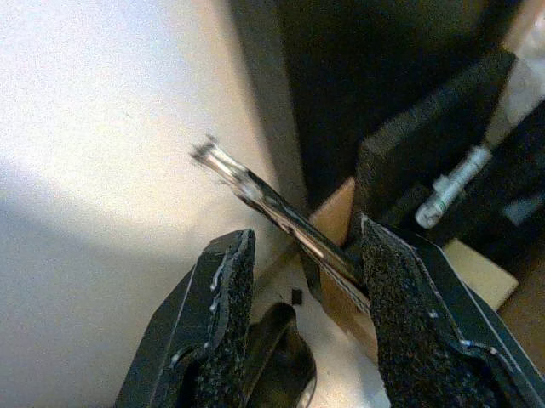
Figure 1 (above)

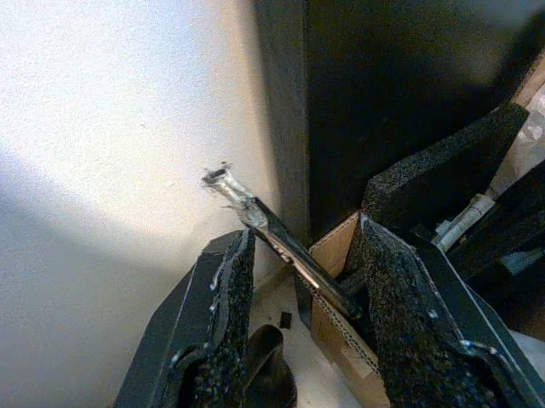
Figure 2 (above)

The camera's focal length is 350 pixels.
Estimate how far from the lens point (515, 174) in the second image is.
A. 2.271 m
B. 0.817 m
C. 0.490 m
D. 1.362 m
C
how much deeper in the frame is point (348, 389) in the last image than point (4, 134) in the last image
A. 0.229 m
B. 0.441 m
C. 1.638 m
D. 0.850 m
B
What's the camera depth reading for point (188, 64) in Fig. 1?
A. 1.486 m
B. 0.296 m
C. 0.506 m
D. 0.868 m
B
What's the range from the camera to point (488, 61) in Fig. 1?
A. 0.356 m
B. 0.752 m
A
